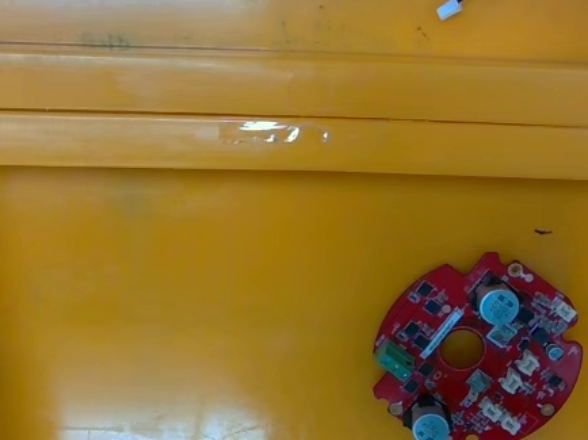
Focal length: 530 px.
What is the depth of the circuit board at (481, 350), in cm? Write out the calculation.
Real size ≈ 8.9 cm
Endpoints: (406, 426), (548, 284)
Size in pixels = √((548 − 406)² + (426 − 284)²) = 201 px
Depth = focal length × real size / size in pixels = 530 × 8.9 / 201 = 23.5 cm
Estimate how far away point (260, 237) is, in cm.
22.9
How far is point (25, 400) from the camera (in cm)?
25.5
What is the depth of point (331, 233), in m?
0.229
